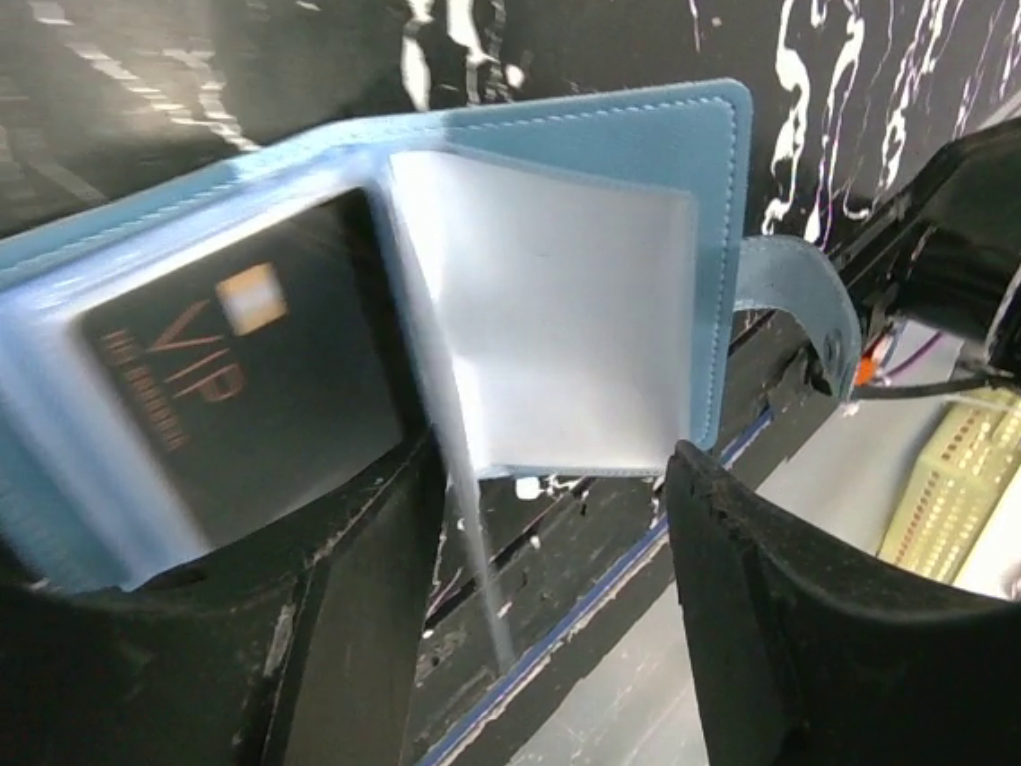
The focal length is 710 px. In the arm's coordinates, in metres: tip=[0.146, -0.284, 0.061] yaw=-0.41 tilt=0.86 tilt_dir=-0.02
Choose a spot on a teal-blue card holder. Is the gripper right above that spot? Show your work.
Teal-blue card holder: at (593, 124)
Going straight down, the gripper lands at: (458, 390)
Error right in the picture ≈ 0.021 m
Error up in the picture ≈ 0.062 m
Picture right, in the arm's axes = (cos(yaw), sin(yaw)) = (cos(-0.41), sin(-0.41)) = (0.917, -0.399)
Picture up, in the arm's axes = (-sin(yaw), cos(yaw)) = (0.399, 0.917)
Move = error right × picture right + error up × picture up = 0.021 × (0.917, -0.399) + 0.062 × (0.399, 0.917) = (0.044, 0.048) m
Goal = tip + move = (0.146, -0.284) + (0.044, 0.048) = (0.190, -0.236) m
Distance to move = √(0.044² + 0.048²) = 0.065 m
Lined up (within 0.02 m)? 0.065 ≥ 0.02, so no
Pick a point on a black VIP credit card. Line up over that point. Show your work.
Black VIP credit card: at (235, 383)
Going straight down, the gripper lands at: (458, 390)
Error right in the picture ≈ -0.047 m
Error up in the picture ≈ 0.025 m
Picture right, in the arm's axes = (cos(yaw), sin(yaw)) = (cos(-0.41), sin(-0.41)) = (0.917, -0.399)
Picture up, in the arm's axes = (-sin(yaw), cos(yaw)) = (0.399, 0.917)
Move = error right × picture right + error up × picture up = -0.047 × (0.917, -0.399) + 0.025 × (0.399, 0.917) = (-0.033, 0.042) m
Goal = tip + move = (0.146, -0.284) + (-0.033, 0.042) = (0.113, -0.242) m
Distance to move = √((-0.033)² + 0.042²) = 0.053 m
Lined up to begin with (within 0.02 m)? 0.053 ≥ 0.02, so no
